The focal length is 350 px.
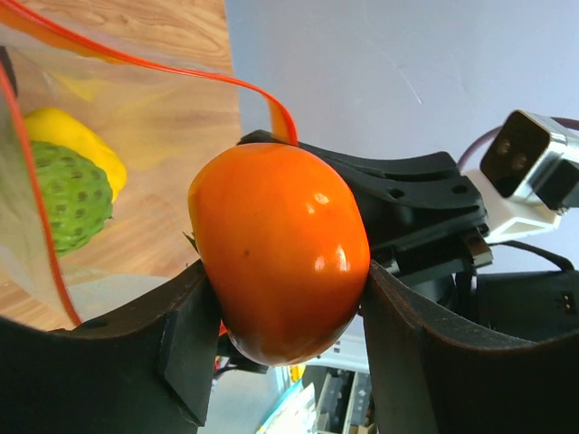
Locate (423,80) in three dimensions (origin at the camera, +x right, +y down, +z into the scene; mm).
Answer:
(226, -246, 617)

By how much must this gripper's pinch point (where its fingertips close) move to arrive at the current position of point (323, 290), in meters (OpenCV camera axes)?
(0.009, 0.003, -0.042)

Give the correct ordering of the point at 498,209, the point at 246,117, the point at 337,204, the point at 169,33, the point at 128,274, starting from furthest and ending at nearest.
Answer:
the point at 246,117 → the point at 169,33 → the point at 128,274 → the point at 498,209 → the point at 337,204

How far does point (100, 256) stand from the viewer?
1.206 feet

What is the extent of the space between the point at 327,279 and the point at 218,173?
0.047 meters

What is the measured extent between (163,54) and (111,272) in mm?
288

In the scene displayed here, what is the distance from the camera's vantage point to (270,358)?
0.116 meters

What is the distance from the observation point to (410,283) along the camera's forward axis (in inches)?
7.43

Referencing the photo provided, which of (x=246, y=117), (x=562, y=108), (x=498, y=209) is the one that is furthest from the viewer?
(x=246, y=117)

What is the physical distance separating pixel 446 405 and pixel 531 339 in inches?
7.25

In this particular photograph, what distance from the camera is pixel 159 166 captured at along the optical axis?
45.5 centimetres

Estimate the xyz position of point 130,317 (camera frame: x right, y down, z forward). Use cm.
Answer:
(-3.7, 2.2, 8.0)

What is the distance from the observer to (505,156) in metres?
0.203

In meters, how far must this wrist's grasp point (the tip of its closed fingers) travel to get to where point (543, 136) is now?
0.146

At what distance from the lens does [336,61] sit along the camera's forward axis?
0.644 meters

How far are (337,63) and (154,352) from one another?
66.3cm

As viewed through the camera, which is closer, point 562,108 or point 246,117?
point 562,108

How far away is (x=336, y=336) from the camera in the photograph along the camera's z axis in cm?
12.2

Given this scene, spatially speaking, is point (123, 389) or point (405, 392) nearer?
point (123, 389)

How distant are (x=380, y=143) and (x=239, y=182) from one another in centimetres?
60.7

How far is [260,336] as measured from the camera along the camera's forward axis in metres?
0.111

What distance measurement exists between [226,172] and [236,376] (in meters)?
0.639

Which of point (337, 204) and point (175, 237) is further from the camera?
point (175, 237)

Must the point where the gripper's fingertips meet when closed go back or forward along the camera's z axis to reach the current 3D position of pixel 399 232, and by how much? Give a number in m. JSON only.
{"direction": "forward", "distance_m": 0.036}

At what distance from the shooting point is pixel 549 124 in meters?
0.188

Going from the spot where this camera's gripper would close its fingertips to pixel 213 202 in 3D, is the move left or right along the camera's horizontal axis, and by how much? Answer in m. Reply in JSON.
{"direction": "left", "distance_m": 0.024}

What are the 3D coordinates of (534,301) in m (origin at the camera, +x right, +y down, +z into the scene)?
(0.142, 0.048, 0.208)
